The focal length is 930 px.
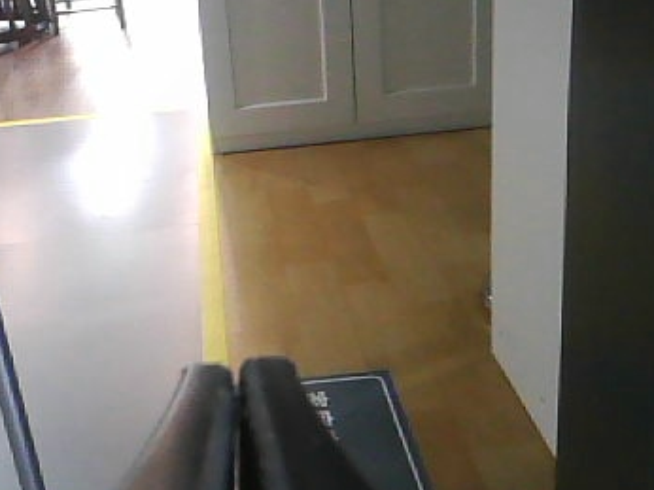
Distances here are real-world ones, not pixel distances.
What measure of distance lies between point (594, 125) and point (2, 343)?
0.732 m

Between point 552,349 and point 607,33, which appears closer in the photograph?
point 607,33

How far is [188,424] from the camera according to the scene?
9.6 centimetres

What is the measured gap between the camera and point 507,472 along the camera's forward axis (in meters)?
1.545

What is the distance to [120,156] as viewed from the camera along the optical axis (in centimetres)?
293.3

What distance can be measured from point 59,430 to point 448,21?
5.792 ft

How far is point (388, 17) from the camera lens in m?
2.811

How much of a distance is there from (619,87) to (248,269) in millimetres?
1250

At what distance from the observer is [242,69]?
111.19 inches

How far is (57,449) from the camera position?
1.631 m

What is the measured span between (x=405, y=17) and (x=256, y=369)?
2806 millimetres

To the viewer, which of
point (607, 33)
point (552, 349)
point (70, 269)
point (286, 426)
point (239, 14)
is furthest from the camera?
point (239, 14)

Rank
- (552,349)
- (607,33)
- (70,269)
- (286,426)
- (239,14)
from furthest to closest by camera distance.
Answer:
1. (239,14)
2. (70,269)
3. (552,349)
4. (607,33)
5. (286,426)

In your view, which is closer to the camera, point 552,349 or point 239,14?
point 552,349

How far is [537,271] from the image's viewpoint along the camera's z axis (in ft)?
5.051

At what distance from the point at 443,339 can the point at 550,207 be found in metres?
0.518

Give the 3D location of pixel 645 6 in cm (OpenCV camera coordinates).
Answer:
(32.5, -24.6, 98.1)

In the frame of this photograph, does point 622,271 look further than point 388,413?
No

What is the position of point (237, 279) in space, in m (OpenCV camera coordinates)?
(-0.209, 0.080, 2.155)

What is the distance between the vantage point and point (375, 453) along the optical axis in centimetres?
159.7

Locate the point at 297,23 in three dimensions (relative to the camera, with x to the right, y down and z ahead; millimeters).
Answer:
(-88, -671, 2785)

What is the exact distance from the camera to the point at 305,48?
111.18 inches

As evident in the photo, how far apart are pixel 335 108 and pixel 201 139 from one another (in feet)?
1.529
